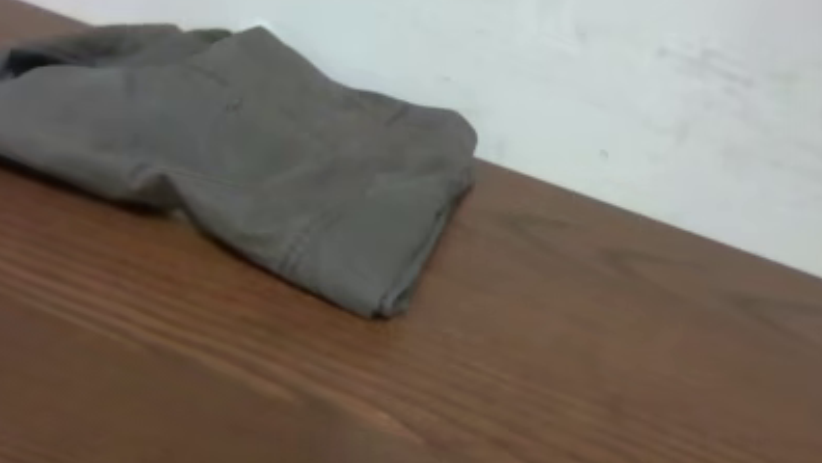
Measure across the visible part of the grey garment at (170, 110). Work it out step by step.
True size ≈ 30.9 cm
Opposite edges: (20, 45), (441, 228)
Size in the image = √((441 - 20)² + (228 - 45)²) = 459 px
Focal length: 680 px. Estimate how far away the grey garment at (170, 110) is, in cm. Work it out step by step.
Depth = focal length · true size / size in the image = 680 · 30.9 / 459 = 45.8 cm
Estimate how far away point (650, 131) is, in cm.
57.9
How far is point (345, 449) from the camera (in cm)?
30.3
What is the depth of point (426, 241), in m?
0.41
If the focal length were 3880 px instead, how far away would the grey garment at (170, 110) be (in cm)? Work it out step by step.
Depth = focal length · true size / size in the image = 3880 · 30.9 / 459 = 261.2 cm
